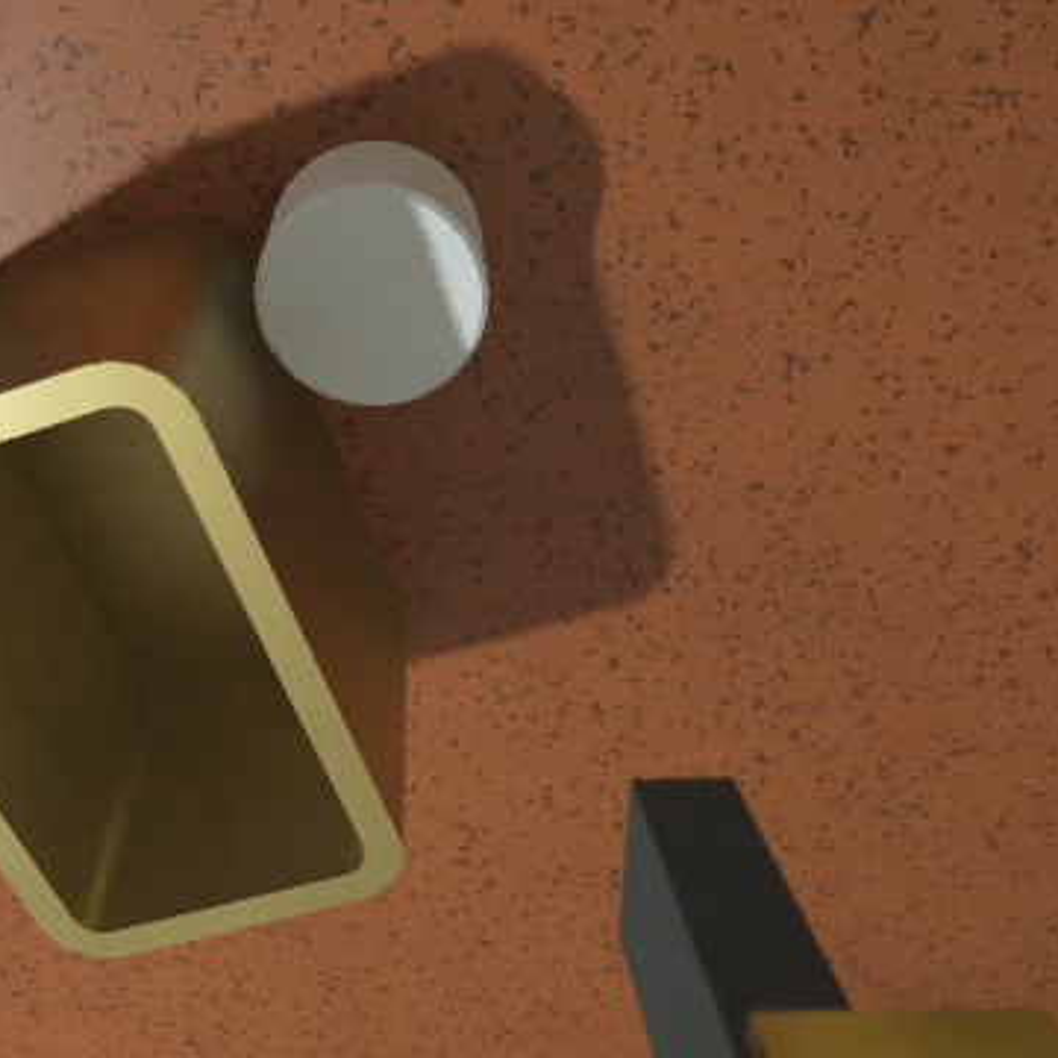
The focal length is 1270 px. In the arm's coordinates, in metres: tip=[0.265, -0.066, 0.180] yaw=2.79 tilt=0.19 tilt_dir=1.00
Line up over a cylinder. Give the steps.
Cylinder: at (374, 274)
Spot straight below the gripper: (341, 288)
Error right in the picture ≈ 0.007 m
Error up in the picture ≈ 0.002 m
Picture right, in the arm's axes = (cos(yaw), sin(yaw)) = (cos(2.79), sin(2.79)) = (-0.939, 0.344)
Picture up, in the arm's axes = (-sin(yaw), cos(yaw)) = (-0.344, -0.939)
Move = error right · picture right + error up · picture up = 0.007 · (-0.939, 0.344) + 0.002 · (-0.344, -0.939) = (-0.007, 0.001) m
Target = tip + move = (0.265, -0.066) + (-0.007, 0.001) = (0.258, -0.065) m
Distance to move = √((-0.007)² + 0.001²) = 0.007 m
Lined up before the move (within 0.02 m)? 0.007 < 0.02, so yes
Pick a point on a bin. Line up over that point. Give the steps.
Bin: at (116, 595)
Spot straight below the gripper: (341, 288)
Error right in the picture ≈ -0.056 m
Error up in the picture ≈ -0.090 m
Picture right, in the arm's axes = (cos(yaw), sin(yaw)) = (cos(2.79), sin(2.79)) = (-0.939, 0.344)
Picture up, in the arm's axes = (-sin(yaw), cos(yaw)) = (-0.344, -0.939)
Move = error right · picture right + error up · picture up = -0.056 · (-0.939, 0.344) + (-0.090) · (-0.344, -0.939) = (0.084, 0.065) m
Target = tip + move = (0.265, -0.066) + (0.084, 0.065) = (0.349, -0.001) m
Distance to move = √(0.084² + 0.065²) = 0.106 m
Lined up before the move (within 0.02 m)? 0.106 ≥ 0.02, so no
